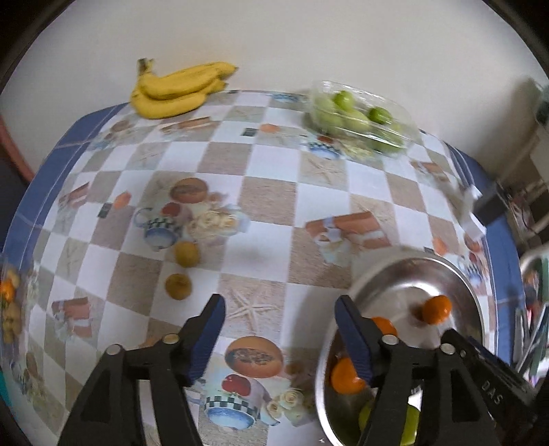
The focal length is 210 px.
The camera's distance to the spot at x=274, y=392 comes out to 156 mm.
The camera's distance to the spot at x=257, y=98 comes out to 345 mm.
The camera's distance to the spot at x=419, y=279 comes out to 202 mm.
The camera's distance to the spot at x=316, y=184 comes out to 253 mm.
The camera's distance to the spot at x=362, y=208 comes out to 245 mm.
